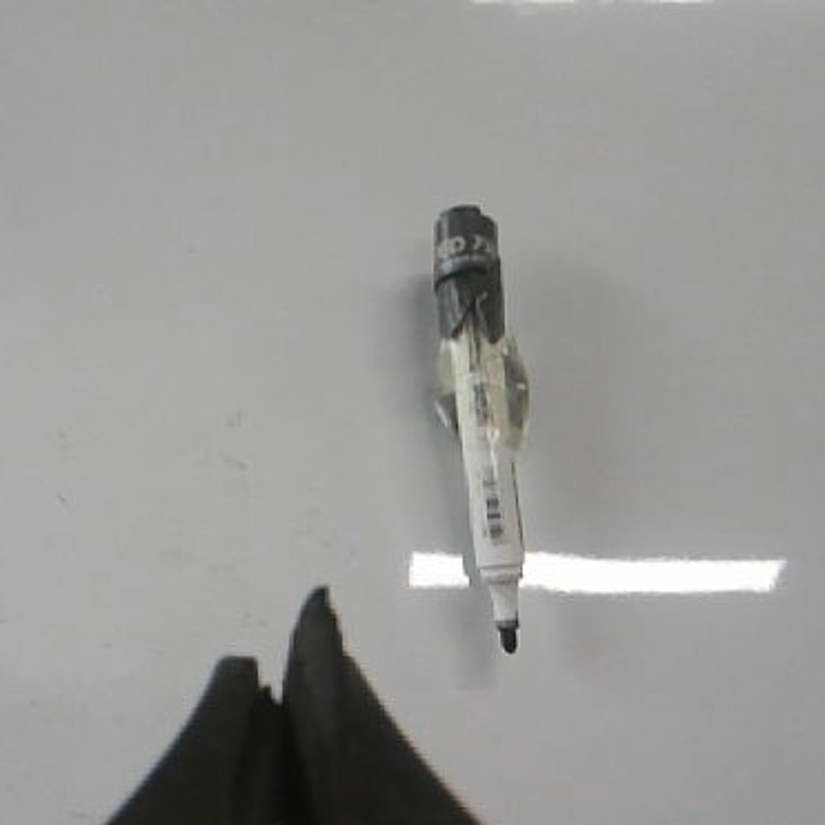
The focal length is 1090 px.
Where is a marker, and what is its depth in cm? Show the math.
Pixel: (483, 394)
Opposite edges: (478, 209), (486, 585)
Apparent size = sqrt((486 - 478)^2 + (585 - 209)^2) = 376 px
Physical size ≈ 11.4 cm
Distance = focal length * physical size / apparent size = 1090 * 11.4 / 376 = 33.0 cm
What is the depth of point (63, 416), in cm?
35.9
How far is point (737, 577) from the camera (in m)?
0.343
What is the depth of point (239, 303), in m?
0.362
